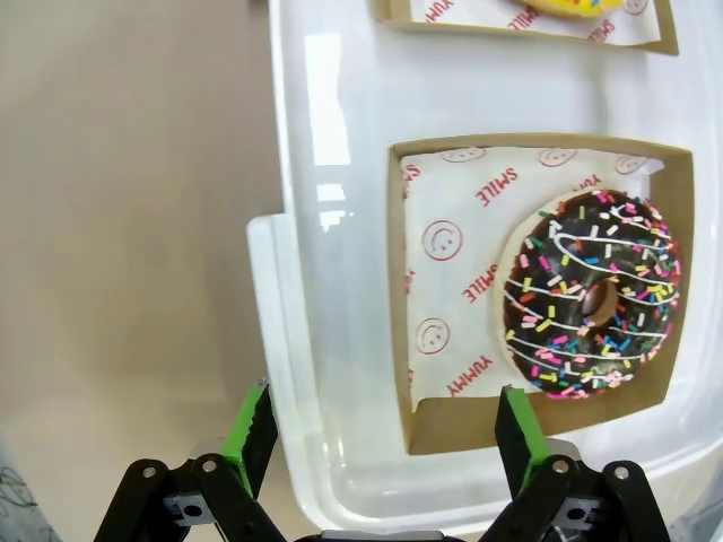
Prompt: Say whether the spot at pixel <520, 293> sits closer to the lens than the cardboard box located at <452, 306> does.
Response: Yes

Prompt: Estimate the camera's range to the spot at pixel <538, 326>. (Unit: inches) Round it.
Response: Roughly 6 in

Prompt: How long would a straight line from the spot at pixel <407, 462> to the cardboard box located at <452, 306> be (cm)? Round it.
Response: Roughly 9 cm

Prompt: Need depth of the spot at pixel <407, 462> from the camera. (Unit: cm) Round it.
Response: Roughly 21 cm

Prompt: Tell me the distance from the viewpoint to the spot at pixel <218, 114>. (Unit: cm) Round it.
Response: Roughly 17 cm

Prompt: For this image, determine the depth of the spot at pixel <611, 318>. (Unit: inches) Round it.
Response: Roughly 6 in

